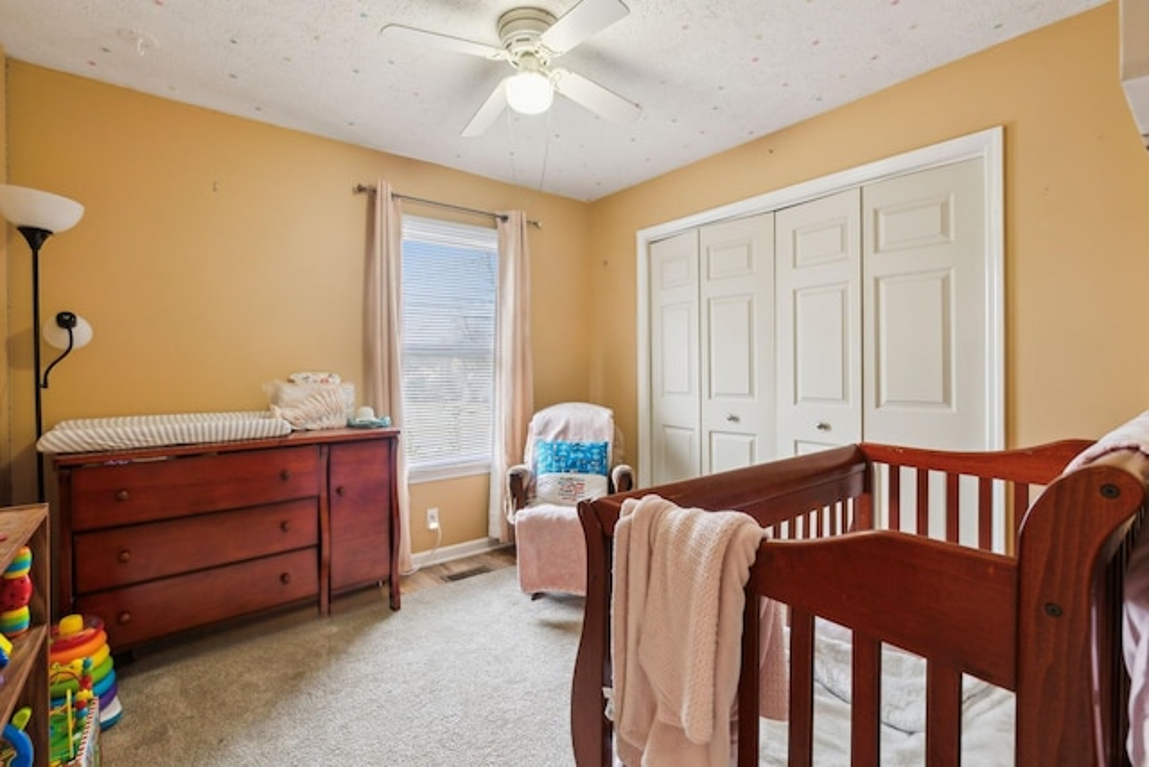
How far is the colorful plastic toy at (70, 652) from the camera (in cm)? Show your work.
Opposite edges: (80, 614), (102, 729)
Physical span: about 36.8 cm
Span in pixels = sqrt((102 - 80)^2 + (729 - 614)^2) = 117 px
Focal length: about 520 px
Distance from the camera = focal length * physical span / span in pixels = 520 * 36.8 / 117 = 163.6 cm
